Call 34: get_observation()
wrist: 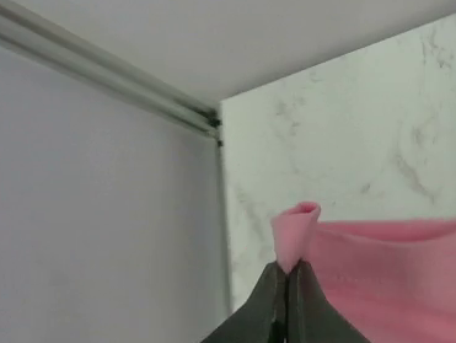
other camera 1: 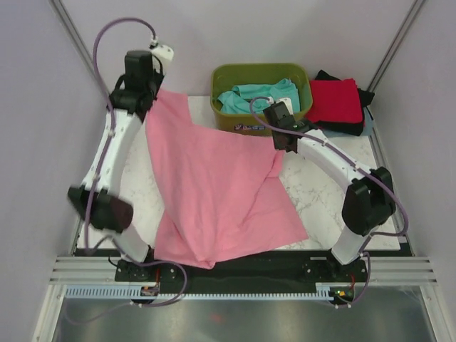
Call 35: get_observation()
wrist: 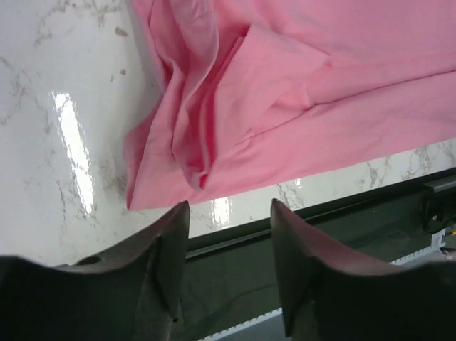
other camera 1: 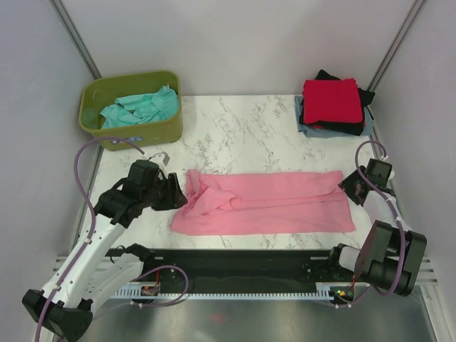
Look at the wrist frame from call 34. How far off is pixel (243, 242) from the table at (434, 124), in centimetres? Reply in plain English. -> The table at (434, 124) and pixel (243, 242) sit about 24.8cm from each other.
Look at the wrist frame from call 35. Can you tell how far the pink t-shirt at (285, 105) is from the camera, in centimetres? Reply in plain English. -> The scene depth at the pink t-shirt at (285, 105) is 32.0cm.
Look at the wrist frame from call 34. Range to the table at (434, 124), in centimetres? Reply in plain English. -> The table at (434, 124) appears at a camera distance of 45.8cm.
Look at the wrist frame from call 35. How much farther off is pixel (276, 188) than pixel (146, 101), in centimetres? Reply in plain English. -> Seen from the camera, pixel (276, 188) lies further off than pixel (146, 101) by about 8.0cm.
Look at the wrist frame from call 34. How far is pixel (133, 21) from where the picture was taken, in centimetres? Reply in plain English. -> The camera is separated from pixel (133, 21) by 49.4cm.
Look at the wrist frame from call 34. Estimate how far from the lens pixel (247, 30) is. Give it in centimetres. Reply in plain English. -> The depth of pixel (247, 30) is 50.7cm.
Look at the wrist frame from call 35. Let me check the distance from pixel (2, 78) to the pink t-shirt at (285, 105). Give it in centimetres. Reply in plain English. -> From pixel (2, 78) to the pink t-shirt at (285, 105) it is 26.4cm.
